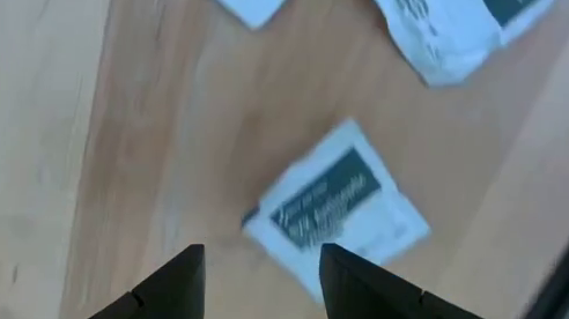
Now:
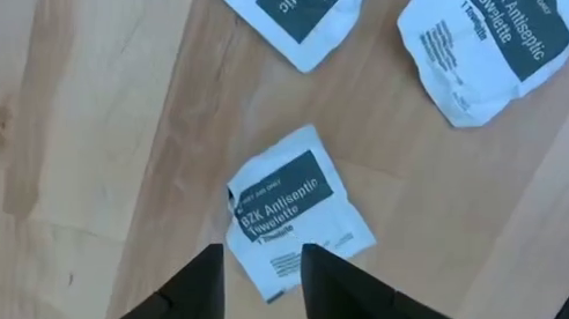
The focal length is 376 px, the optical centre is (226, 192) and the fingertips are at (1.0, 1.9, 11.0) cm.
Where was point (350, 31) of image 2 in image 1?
out of view
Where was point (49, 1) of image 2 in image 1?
out of view
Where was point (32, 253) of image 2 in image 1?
out of view
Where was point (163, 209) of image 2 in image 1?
[109, 191]
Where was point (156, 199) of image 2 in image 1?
[100, 180]
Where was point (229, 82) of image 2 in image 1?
[170, 44]
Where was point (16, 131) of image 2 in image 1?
out of view
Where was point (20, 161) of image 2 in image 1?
out of view
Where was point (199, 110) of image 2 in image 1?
[139, 79]
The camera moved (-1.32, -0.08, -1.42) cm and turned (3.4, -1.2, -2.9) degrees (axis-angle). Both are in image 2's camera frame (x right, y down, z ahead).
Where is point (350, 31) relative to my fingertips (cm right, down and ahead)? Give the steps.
Same point in image 1: out of view, so can't triangulate
Depth ≈ 12.5 cm
Right of the camera = (x - centre x) * depth / focal length = (350 - 226) * 12.5 / 376 = 4.1 cm
Down from the camera = (y - centre y) * depth / focal length = (31 - 192) * 12.5 / 376 = -5.4 cm
From the fingertips = (right, down, depth) - fingertips = (4.1, -5.4, 12.5) - (1.0, 1.9, 11.0) = (3.1, -7.3, 1.5) cm
Between the fingers? no
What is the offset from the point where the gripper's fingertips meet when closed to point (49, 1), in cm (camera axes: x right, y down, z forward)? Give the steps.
Same point in image 1: out of view, so can't triangulate
Depth ≈ 11.9 cm
Right of the camera = (x - centre x) * depth / focal length = (49 - 226) * 11.9 / 376 = -5.6 cm
Down from the camera = (y - centre y) * depth / focal length = (1 - 192) * 11.9 / 376 = -6.0 cm
From the fingertips = (right, down, depth) - fingertips = (-5.6, -6.0, 11.9) - (1.0, 1.9, 11.0) = (-6.6, -7.9, 0.9) cm
Between the fingers? no
